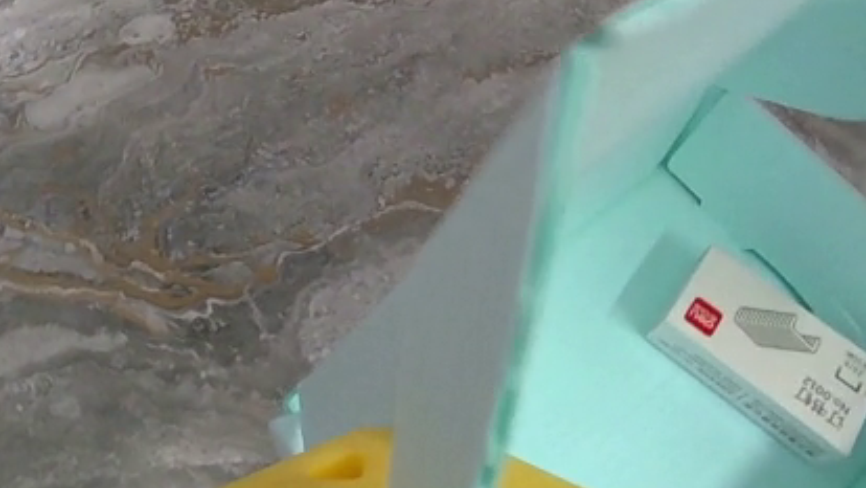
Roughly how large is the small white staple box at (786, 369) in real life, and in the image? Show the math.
Physical size: about 5.6 cm
Edge pixels: (682, 292), (860, 424)
Size in the image = sqrt((860 - 682)^2 + (424 - 292)^2) = 222 px
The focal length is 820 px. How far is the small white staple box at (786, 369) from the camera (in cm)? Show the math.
Depth = focal length * physical size / size in the image = 820 * 5.6 / 222 = 20.7 cm
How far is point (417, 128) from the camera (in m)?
0.26
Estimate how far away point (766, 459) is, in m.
0.22
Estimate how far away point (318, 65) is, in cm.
26.7
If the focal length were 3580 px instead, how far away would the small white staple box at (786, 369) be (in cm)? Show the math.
Depth = focal length * physical size / size in the image = 3580 * 5.6 / 222 = 90.3 cm
